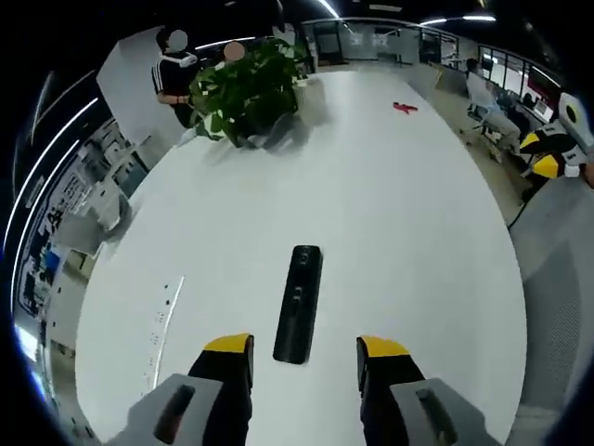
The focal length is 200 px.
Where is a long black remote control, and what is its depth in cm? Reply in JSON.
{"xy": [300, 299], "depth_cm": 22.8}
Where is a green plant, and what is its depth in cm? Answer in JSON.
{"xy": [239, 98], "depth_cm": 37.2}
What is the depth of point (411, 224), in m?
0.27
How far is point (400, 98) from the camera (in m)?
0.57
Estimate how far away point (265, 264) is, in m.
0.28
